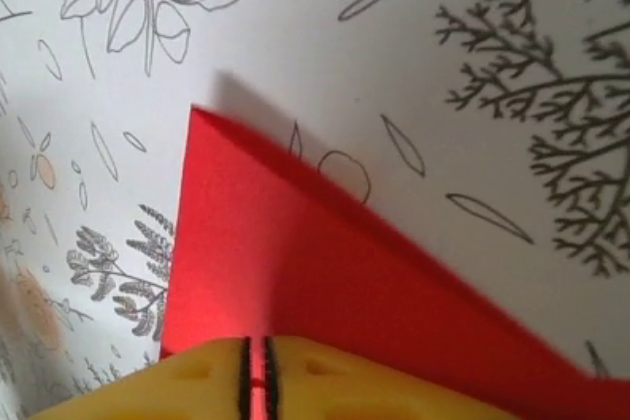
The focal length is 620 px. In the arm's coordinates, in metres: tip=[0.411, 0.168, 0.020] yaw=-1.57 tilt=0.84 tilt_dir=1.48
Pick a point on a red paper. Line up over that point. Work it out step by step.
Red paper: pixel (283, 255)
Spot straight below the gripper: (295, 340)
Offset right in the picture ~ 0.001 m
Offset up in the picture ~ 0.018 m
Picture right, in the arm's axes = (cos(yaw), sin(yaw)) = (cos(-1.57), sin(-1.57)) = (0.001, -1.000)
Picture up, in the arm's axes = (-sin(yaw), cos(yaw)) = (1.000, 0.001)
Move = offset right * picture right + offset up * picture up = 0.001 * (0.001, -1.000) + 0.018 * (1.000, 0.001) = (0.018, -0.001) m
Target = tip + move = (0.411, 0.168) + (0.018, -0.001) = (0.429, 0.167) m
Distance to move = sqrt(0.018**2 + (-0.001)**2) = 0.018 m
Already lined up (within 0.02 m)? 0.018 < 0.02, so yes
